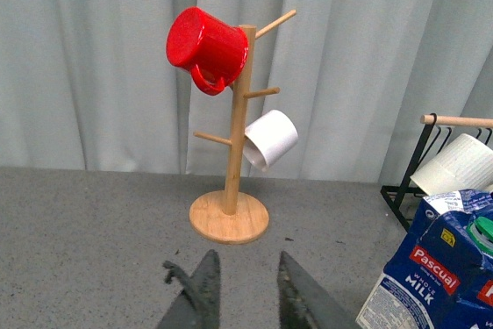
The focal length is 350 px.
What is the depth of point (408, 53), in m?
0.581
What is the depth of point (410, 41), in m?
0.570
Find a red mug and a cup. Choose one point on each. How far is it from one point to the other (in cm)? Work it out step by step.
Red mug: at (205, 46), depth ≈ 37.2 cm
Cup: at (271, 135), depth ≈ 49.8 cm
Difference in the image plane ≈ 11.6 cm
Depth difference = 49.8 − 37.2 = 12.6 cm
Total distance = √(difference in the image plane² + depth difference²) = √(11.6² + 12.6²) = 17.1 cm
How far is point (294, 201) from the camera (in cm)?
64.1
